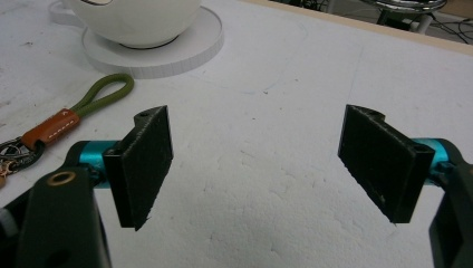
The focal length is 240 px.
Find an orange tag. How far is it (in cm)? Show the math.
Position in the image: (63, 121)
Opposite edges: (44, 120), (56, 138)
Size in pixels = √((56 − 44)² + (138 − 120)²) = 22 px
Real size ≈ 1.8 cm
Depth = focal length × real size / size in pixels = 240 × 1.8 / 22 = 19.6 cm
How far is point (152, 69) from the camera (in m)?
0.245
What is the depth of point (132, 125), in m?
0.208
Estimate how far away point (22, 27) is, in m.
0.320
